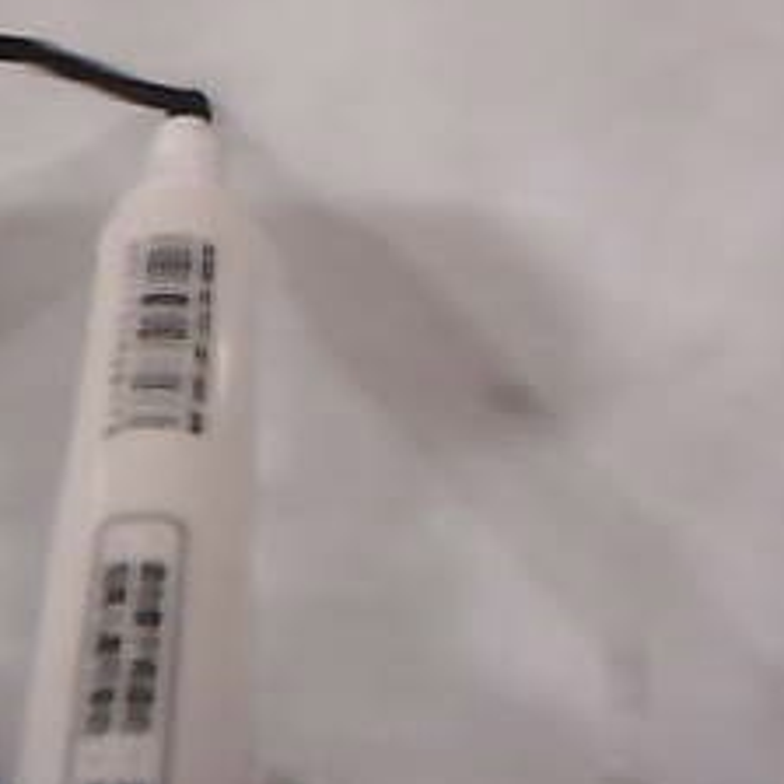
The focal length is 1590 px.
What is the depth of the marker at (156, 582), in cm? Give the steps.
True size ≈ 1.4 cm
Opposite edges: (45, 579), (245, 585)
Size in the image = √((245 - 45)² + (585 - 579)²) = 200 px
Depth = focal length · true size / size in the image = 1590 · 1.4 / 200 = 11.1 cm
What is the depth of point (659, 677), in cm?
19.0
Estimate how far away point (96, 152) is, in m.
0.169
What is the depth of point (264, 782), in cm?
20.2
